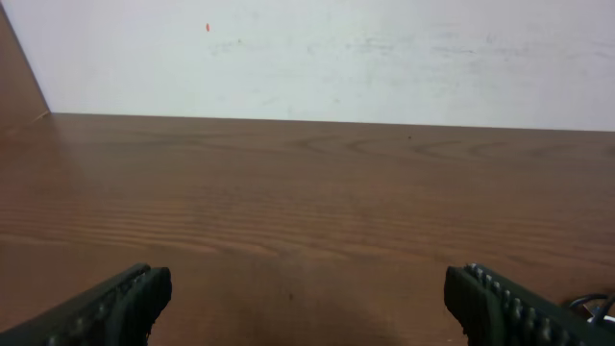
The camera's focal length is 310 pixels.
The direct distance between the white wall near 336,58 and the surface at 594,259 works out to 18 inches.
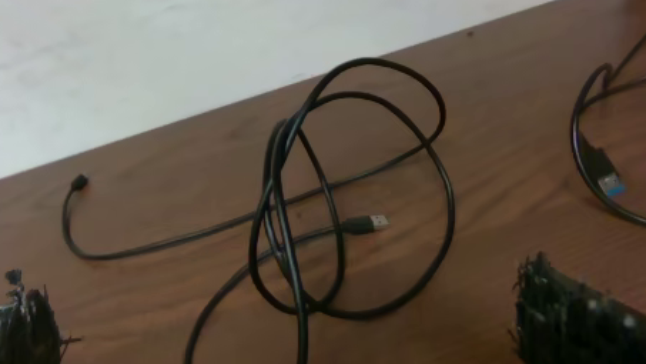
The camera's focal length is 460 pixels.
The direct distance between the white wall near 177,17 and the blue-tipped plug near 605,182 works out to 18 inches.
